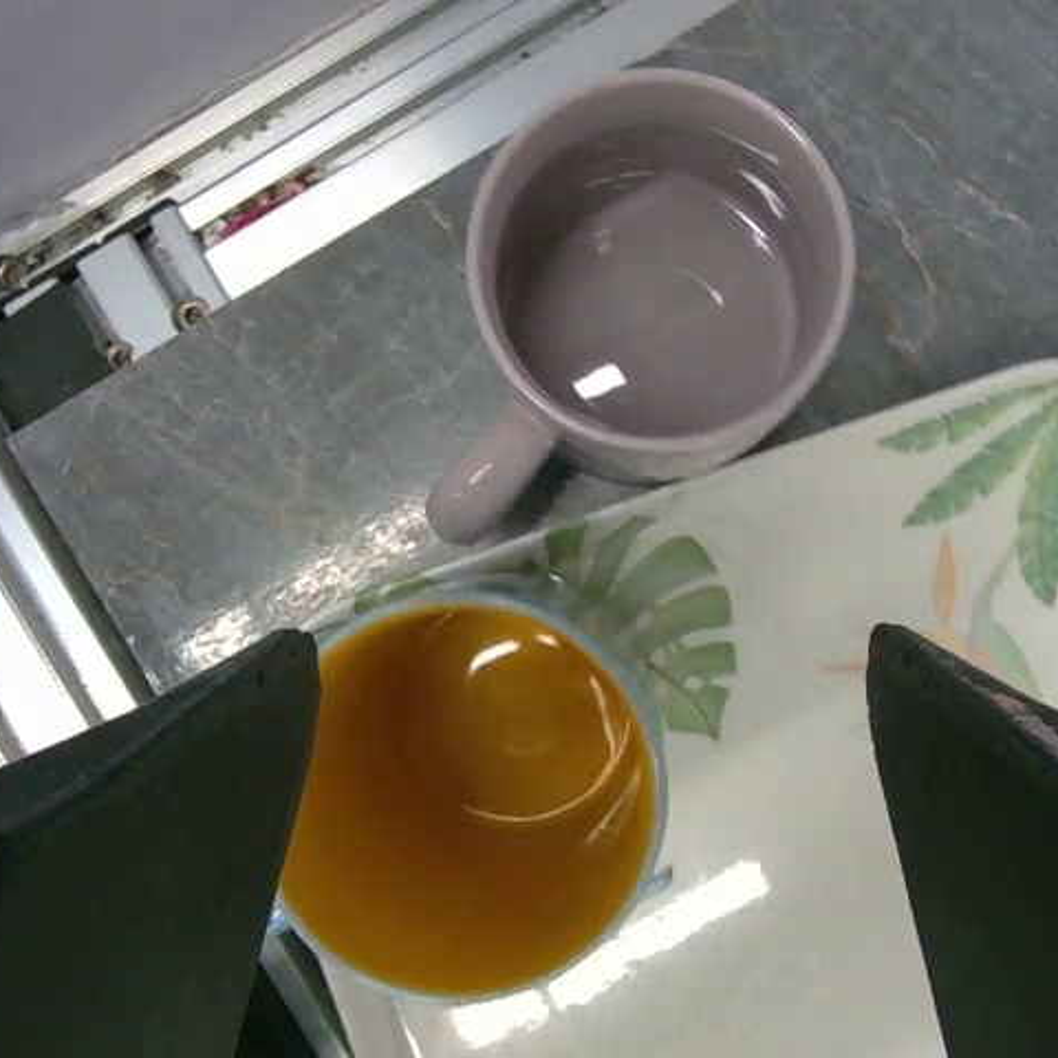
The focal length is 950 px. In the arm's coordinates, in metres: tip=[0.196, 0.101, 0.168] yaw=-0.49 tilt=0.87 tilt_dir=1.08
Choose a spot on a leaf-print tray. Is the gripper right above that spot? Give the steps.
Leaf-print tray: at (995, 519)
Where the gripper would land: (588, 622)
Offset right in the image: about 0.130 m
Offset up in the image: about 0.020 m
Image right, in the arm's axes = (cos(yaw), sin(yaw)) = (cos(-0.49), sin(-0.49)) = (0.882, -0.471)
Image up, in the arm's axes = (-sin(yaw), cos(yaw)) = (0.471, 0.882)
Move = offset right * image right + offset up * image up = 0.130 * (0.882, -0.471) + 0.020 * (0.471, 0.882) = (0.124, -0.044) m
Goal = tip + move = (0.196, 0.101) + (0.124, -0.044) = (0.320, 0.057) m
Distance to move = sqrt(0.124^2 + (-0.044)^2) = 0.132 m
Lined up (within 0.02 m)? 0.132 >= 0.02, so no
